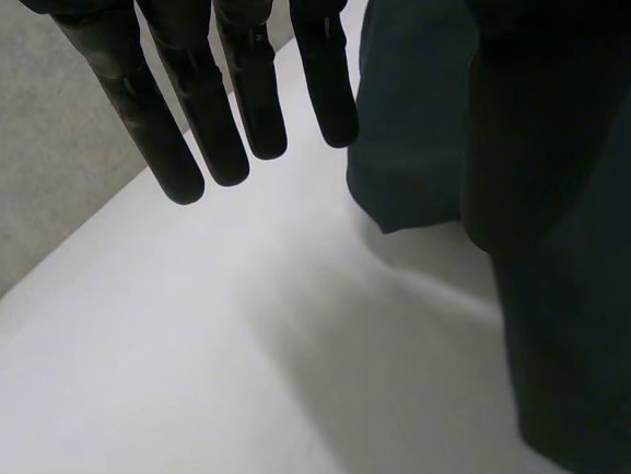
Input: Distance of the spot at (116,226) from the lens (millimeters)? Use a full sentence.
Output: Looking through the camera, the spot at (116,226) is about 560 mm away.
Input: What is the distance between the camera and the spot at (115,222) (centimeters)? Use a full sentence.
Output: The spot at (115,222) has a depth from the camera of 57.0 cm.
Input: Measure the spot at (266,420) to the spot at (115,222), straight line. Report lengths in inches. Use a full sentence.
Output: As the crow flies, the spot at (266,420) to the spot at (115,222) is 17.0 in.
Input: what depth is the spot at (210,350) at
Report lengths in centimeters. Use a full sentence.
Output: The distance between the lens and the spot at (210,350) is 29.2 cm.
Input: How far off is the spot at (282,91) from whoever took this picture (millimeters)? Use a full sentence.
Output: Looking through the camera, the spot at (282,91) is about 556 mm away.
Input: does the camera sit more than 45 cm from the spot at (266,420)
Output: No.
